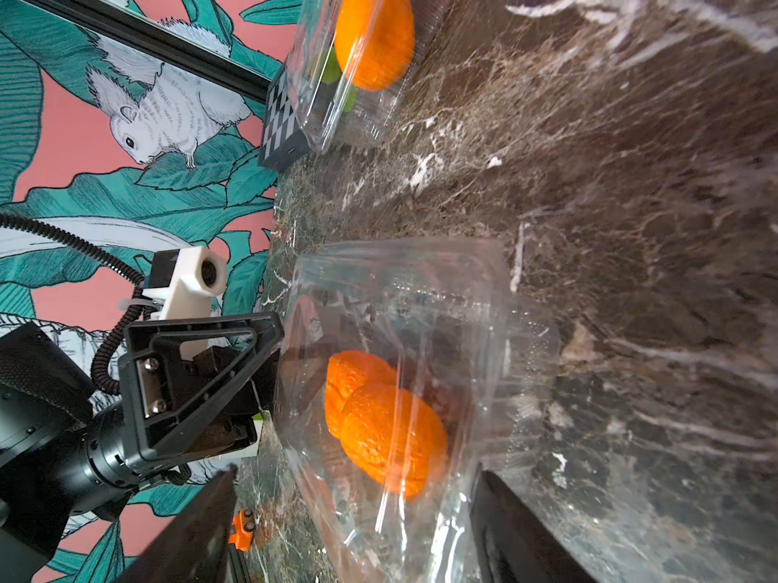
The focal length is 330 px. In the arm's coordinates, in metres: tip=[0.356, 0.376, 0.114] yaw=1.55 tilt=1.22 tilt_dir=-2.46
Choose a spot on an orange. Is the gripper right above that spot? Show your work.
Orange: pixel (385, 47)
Spot straight below the gripper: (550, 468)
Error right in the picture ≈ -0.039 m
Error up in the picture ≈ 0.253 m
Picture right, in the arm's axes = (cos(yaw), sin(yaw)) = (cos(1.55), sin(1.55)) = (0.021, 1.000)
Picture up, in the arm's axes = (-sin(yaw), cos(yaw)) = (-1.000, 0.021)
Move = error right × picture right + error up × picture up = -0.039 × (0.021, 1.000) + 0.253 × (-1.000, 0.021) = (-0.254, -0.034) m
Target = tip + move = (0.356, 0.376) + (-0.254, -0.034) = (0.102, 0.342) m
Distance to move = √((-0.254)² + (-0.034)²) = 0.256 m
Lined up (within 0.02 m)? 0.256 ≥ 0.02, so no
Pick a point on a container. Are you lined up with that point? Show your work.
Container: pixel (346, 83)
Spot straight below the gripper: (550, 468)
Error right in the picture ≈ -0.060 m
Error up in the picture ≈ 0.230 m
Picture right, in the arm's axes = (cos(yaw), sin(yaw)) = (cos(1.55), sin(1.55)) = (0.021, 1.000)
Picture up, in the arm's axes = (-sin(yaw), cos(yaw)) = (-1.000, 0.021)
Move = error right × picture right + error up × picture up = -0.060 × (0.021, 1.000) + 0.230 × (-1.000, 0.021) = (-0.231, -0.055) m
Target = tip + move = (0.356, 0.376) + (-0.231, -0.055) = (0.125, 0.321) m
Distance to move = √((-0.231)² + (-0.055)²) = 0.237 m
Lined up (within 0.02 m)? 0.237 ≥ 0.02, so no
